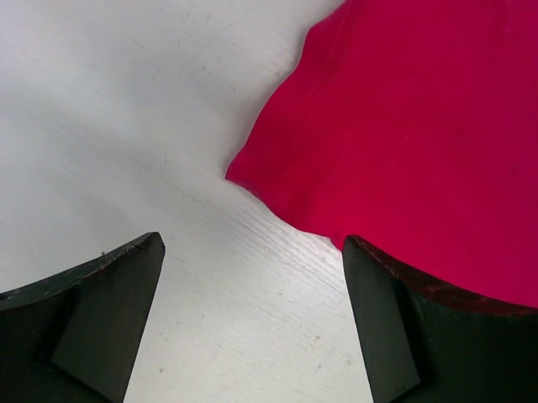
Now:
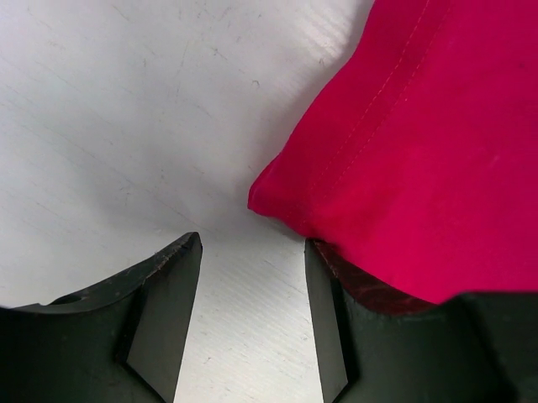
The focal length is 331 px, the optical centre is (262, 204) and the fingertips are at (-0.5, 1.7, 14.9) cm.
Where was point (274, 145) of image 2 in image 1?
[247, 133]
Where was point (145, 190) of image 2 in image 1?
[153, 171]
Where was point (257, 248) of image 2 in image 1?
[239, 213]
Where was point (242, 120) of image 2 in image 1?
[223, 116]
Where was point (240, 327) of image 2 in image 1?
[228, 286]
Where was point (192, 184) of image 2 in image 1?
[188, 165]
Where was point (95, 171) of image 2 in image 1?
[114, 158]
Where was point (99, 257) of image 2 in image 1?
[111, 230]
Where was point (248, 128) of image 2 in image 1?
[228, 122]
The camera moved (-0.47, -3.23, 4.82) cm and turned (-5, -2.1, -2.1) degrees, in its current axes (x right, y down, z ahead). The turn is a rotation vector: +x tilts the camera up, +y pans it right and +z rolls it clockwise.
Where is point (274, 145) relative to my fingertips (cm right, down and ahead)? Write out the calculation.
Match in image 1: (247, 133)
Lens distortion: small
With the camera's turn undone = (247, 133) rotated by (5, 2.1, 2.1) degrees = (262, 102)
Disparity in y = 102 - 145 = -43 px
Pixels from centre = 102 - 204 = -102 px
Depth = (focal length · move down - pixels from centre · move ahead) / disparity = (331 · (-3.23) - (-102) · 4.82) / (-43) = (-1069.13 - (-491.64)) / (-43) = -577.49 / (-43) = 13.4 cm
Right of the camera = (x - centre x) · depth / focal length = (274 - 262) · 13.4 / 331 = 0.5 cm
Down from the camera = (y - centre y) · depth / focal length = (145 - 204) · 13.4 / 331 = -2.4 cm
From the fingertips = (right, down, depth) - fingertips = (0.5, -2.4, 13.4) - (-0.5, 1.7, 14.9) = (1.0, -4.1, -1.5) cm
Between the fingers? no
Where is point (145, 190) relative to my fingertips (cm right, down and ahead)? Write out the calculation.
Match in image 1: (153, 171)
Lens distortion: small
With the camera's turn undone = (153, 171) rotated by (5, 2.1, 2.1) degrees = (167, 138)
Disparity in y = 138 - 190 = -52 px
Pixels from centre = 138 - 204 = -66 px
Depth = (focal length · move down - pixels from centre · move ahead) / disparity = (331 · (-3.23) - (-66) · 4.82) / (-52) = (-1069.13 - (-318.12)) / (-52) = -751.01 / (-52) = 14.4 cm
Right of the camera = (x - centre x) · depth / focal length = (145 - 262) · 14.4 / 331 = -5.1 cm
Down from the camera = (y - centre y) · depth / focal length = (190 - 204) · 14.4 / 331 = -0.6 cm
From the fingertips = (right, down, depth) - fingertips = (-5.1, -0.6, 14.4) - (-0.5, 1.7, 14.9) = (-4.6, -2.3, -0.5) cm
Between the fingers? no
